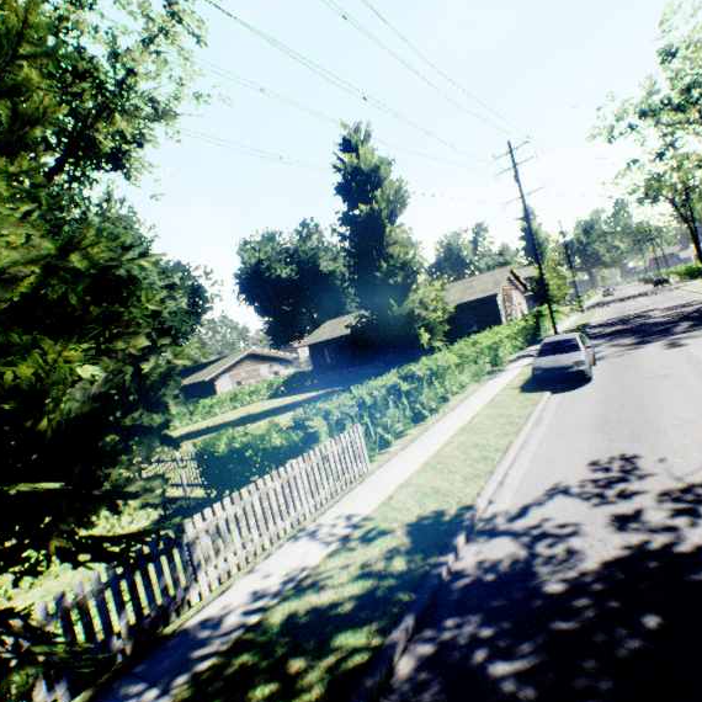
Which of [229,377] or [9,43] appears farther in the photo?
[229,377]

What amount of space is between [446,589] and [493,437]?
19.0ft

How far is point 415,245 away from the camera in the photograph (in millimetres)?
29070

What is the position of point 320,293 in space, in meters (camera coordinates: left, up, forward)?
(4.22, 8.07, 55.21)

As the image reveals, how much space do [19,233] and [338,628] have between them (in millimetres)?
5670

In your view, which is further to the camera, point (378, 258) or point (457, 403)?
point (378, 258)

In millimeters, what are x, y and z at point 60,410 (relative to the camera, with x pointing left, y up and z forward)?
(2648, -542, 3660)

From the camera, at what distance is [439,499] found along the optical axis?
298 inches

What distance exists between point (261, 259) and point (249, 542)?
49781 millimetres

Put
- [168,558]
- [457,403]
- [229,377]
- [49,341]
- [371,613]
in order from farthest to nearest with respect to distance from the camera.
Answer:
1. [229,377]
2. [457,403]
3. [168,558]
4. [371,613]
5. [49,341]

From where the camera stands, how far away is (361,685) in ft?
12.9

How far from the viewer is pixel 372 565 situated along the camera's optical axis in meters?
5.93

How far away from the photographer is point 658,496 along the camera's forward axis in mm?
5950

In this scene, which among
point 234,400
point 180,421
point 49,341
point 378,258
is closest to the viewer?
point 49,341

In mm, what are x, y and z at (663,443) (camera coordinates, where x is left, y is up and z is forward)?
(-6131, -1820, 7655)

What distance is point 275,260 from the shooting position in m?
51.8

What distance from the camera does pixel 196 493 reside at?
1253cm

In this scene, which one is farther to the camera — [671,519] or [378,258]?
[378,258]

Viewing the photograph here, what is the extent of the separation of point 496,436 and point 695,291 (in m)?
44.2

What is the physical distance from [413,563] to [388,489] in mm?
2979

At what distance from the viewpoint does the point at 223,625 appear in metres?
5.47

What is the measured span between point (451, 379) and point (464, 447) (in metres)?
6.83

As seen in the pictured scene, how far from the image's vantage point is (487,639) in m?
4.21
